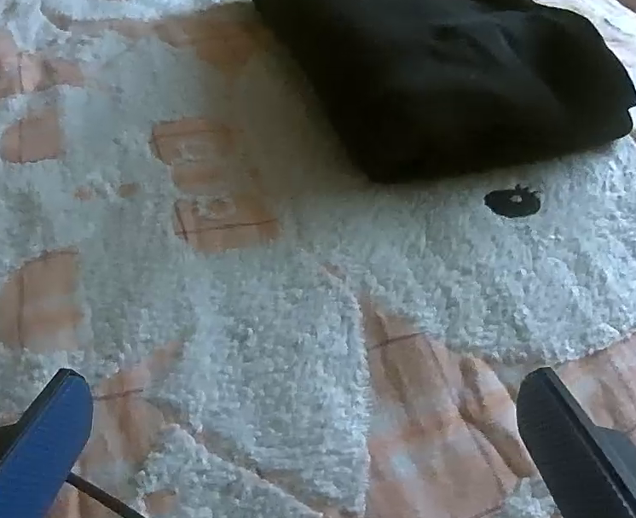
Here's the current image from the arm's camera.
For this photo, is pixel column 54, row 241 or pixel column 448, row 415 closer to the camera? pixel column 448, row 415
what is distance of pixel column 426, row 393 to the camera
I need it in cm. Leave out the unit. 19.7
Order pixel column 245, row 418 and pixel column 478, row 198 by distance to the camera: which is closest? pixel column 245, row 418
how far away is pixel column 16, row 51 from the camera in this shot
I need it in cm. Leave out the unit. 33.8
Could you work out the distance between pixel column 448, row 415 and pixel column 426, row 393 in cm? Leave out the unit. 1.2
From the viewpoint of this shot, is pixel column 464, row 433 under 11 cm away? no
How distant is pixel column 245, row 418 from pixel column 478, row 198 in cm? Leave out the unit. 16.5
